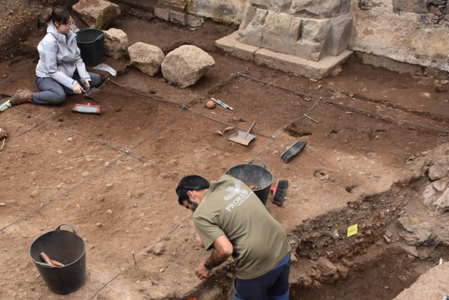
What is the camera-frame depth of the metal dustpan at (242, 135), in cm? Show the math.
Edge pixels: (228, 138), (256, 123)
Real size across the view ≈ 38.8 cm
Apparent size = √((256 − 228)² + (138 − 123)²) = 32 px
Focal length ≈ 470 px
Distance from the camera = focal length × real size ÷ apparent size = 470 × 38.8 ÷ 32 = 569.9 cm
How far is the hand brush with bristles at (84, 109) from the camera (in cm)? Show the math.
Edge pixels: (71, 108), (101, 110)
Real size across the view ≈ 40.1 cm
Apparent size = √((101 − 71)² + (110 − 108)²) = 30 px
Distance from the camera = focal length × real size ÷ apparent size = 470 × 40.1 ÷ 30 = 628.2 cm
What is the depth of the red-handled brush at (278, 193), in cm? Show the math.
Edge pixels: (284, 179), (277, 205)
Real size across the view ≈ 27.4 cm
Apparent size = √((284 − 277)² + (205 − 179)²) = 27 px
Distance from the camera = focal length × real size ÷ apparent size = 470 × 27.4 ÷ 27 = 477.0 cm
